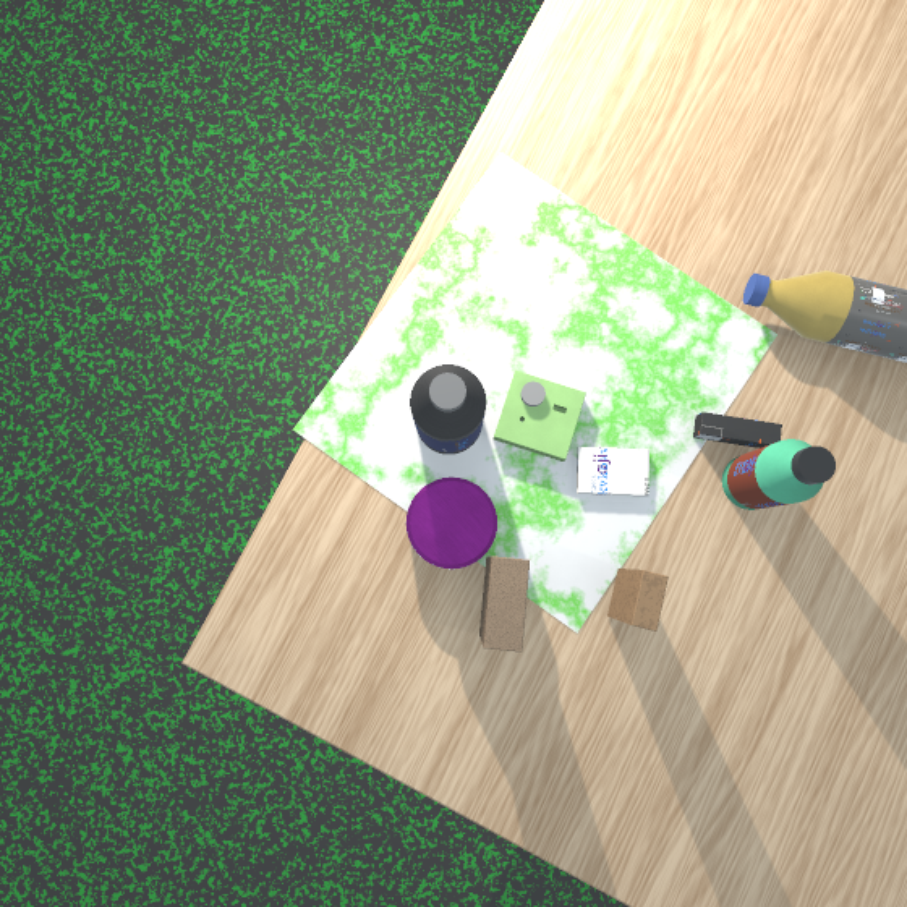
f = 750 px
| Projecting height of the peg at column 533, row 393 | 0.3 inches |
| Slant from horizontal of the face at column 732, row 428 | 0° |
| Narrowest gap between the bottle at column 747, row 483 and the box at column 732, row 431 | 0.3 inches |
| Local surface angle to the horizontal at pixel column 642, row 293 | 0° |
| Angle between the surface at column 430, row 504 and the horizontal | 0° |
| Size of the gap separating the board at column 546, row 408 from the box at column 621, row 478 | 0.4 inches |
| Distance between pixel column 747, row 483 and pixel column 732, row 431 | 2.6 inches |
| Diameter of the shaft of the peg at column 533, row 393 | 0.9 inches |
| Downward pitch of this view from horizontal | 82° |
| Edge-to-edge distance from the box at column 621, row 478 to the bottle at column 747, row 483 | 2.9 inches |
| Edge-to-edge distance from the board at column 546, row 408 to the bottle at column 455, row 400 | 0.5 inches |
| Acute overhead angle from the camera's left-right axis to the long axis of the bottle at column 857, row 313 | 14° |
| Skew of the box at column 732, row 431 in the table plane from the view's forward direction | 80° |
